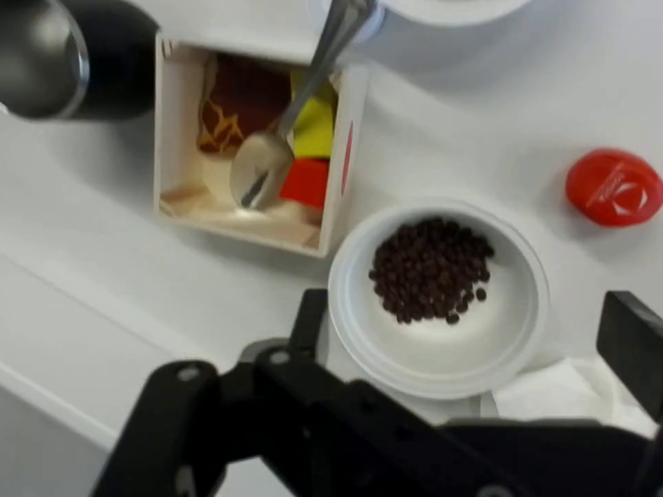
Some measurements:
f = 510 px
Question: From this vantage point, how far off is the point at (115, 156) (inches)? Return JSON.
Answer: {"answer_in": 17.9}

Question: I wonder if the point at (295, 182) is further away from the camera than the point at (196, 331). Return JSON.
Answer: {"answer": false}

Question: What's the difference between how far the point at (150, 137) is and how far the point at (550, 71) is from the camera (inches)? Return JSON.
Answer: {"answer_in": 4.0}

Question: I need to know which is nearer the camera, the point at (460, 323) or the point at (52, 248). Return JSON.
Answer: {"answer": "point at (460, 323)"}

